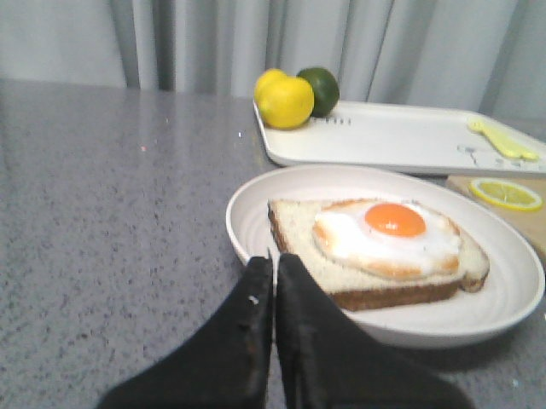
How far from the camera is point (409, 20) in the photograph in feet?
2.310

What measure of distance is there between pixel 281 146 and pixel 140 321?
303mm

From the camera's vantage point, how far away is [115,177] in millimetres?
376

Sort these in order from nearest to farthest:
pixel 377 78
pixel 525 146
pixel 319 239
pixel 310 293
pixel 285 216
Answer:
pixel 310 293 → pixel 319 239 → pixel 285 216 → pixel 525 146 → pixel 377 78

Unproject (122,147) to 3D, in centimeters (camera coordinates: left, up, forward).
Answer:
(16.0, 4.0, 44.4)

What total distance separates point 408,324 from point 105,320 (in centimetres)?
16.6

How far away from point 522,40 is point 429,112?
0.265m

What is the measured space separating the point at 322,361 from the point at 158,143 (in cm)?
43.0

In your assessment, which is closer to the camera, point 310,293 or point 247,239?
point 310,293

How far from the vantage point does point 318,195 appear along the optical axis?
0.364 metres

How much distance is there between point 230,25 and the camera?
0.706m

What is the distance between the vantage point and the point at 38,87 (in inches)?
24.96

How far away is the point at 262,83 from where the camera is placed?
0.582 metres

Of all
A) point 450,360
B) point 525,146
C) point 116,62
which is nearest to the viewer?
point 450,360

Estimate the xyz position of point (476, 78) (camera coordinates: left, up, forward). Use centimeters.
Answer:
(-36.8, 19.4, 76.6)

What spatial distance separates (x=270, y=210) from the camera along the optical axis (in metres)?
0.311

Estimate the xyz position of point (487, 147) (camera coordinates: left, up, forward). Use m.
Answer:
(-0.285, 0.050, 0.562)

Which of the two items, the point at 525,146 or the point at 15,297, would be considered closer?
the point at 15,297

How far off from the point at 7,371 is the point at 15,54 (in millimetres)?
630

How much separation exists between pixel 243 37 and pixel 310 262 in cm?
52.3

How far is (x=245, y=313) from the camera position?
3.42 inches

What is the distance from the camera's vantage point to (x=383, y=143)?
539mm

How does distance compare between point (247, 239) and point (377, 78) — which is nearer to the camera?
point (247, 239)
